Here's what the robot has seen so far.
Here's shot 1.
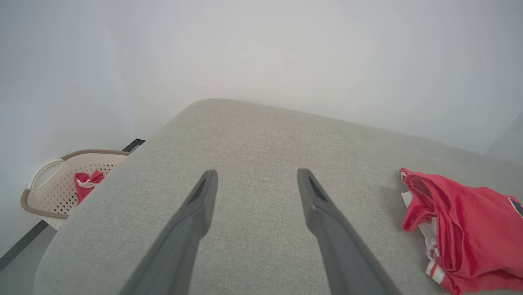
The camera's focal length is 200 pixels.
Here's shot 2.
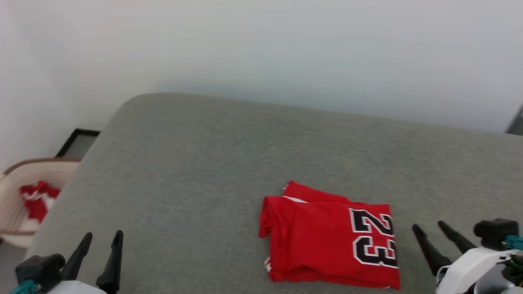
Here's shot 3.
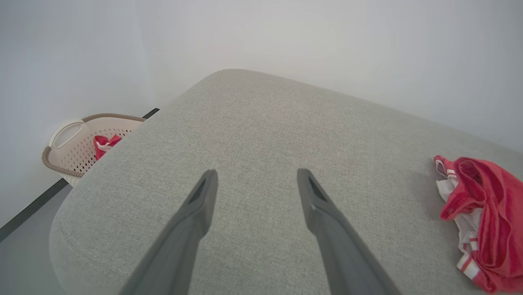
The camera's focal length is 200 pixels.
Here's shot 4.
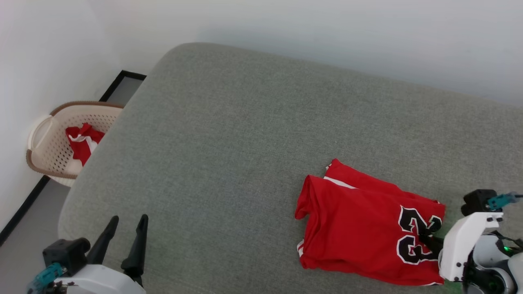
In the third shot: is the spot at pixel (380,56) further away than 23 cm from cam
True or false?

True

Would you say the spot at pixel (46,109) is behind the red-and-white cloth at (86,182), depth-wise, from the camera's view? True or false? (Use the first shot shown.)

False

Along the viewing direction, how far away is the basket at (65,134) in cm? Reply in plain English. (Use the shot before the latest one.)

Approximately 53.4 cm.

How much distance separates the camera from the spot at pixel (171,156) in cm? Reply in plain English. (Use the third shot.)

Looks like 26.5 cm.

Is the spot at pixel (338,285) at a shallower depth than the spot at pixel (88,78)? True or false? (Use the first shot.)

True

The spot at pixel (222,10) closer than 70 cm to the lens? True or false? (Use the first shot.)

True

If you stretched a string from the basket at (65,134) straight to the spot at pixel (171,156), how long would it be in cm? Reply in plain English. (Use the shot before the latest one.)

Estimated: 49.8 cm.

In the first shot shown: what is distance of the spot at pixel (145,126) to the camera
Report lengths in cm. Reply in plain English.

Depth: 86.0 cm.

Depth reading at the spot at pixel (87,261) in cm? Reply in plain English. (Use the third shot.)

Close to 17.7 cm.

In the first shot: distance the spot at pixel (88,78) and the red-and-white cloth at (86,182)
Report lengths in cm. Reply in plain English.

Just about 31.8 cm.

